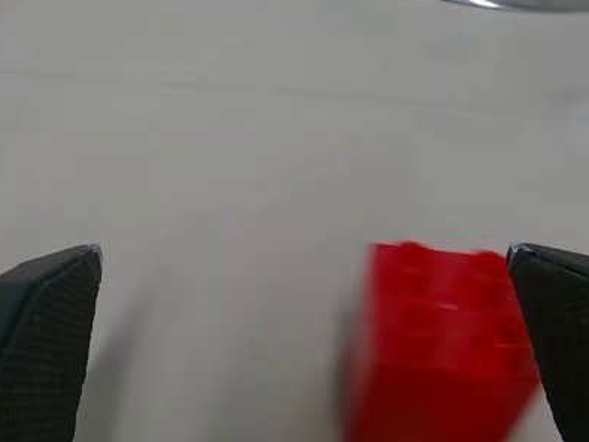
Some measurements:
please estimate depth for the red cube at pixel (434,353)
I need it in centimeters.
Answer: around 10.2 cm
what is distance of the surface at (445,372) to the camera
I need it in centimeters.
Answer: around 10.1 cm
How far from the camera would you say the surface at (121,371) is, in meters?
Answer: around 0.132 m
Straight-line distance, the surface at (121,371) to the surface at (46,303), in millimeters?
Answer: around 61 mm
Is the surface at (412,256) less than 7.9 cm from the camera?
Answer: no
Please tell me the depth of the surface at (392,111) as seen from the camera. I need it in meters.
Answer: around 0.228 m
